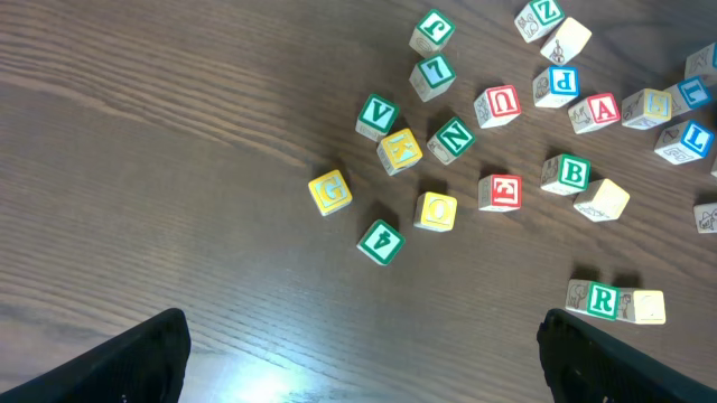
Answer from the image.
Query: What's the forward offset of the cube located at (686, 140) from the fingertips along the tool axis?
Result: 28.2 cm
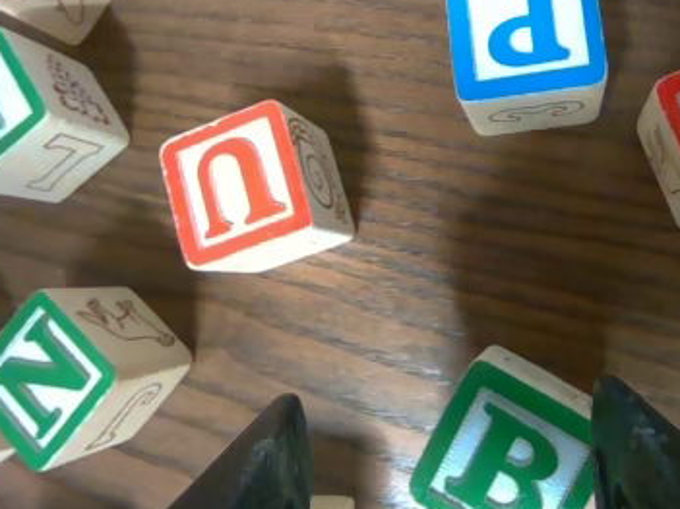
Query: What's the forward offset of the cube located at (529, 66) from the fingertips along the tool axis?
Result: 5.3 cm
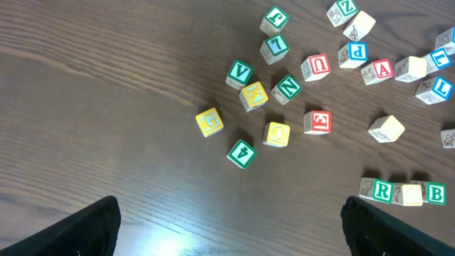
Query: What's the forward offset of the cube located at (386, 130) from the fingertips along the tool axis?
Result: 23.7 cm
